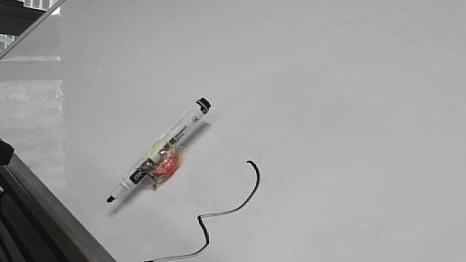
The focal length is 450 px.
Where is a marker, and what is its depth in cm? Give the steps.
Position in the image: (170, 139)
Endpoints: (111, 201), (207, 101)
Size in pixels = √((207 − 111)² + (201 − 101)²) = 139 px
Physical size ≈ 13.5 cm
Depth = focal length × physical size / size in pixels = 450 × 13.5 / 139 = 43.7 cm
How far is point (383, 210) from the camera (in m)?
0.319
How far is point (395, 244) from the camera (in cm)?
30.2
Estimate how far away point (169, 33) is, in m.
0.600
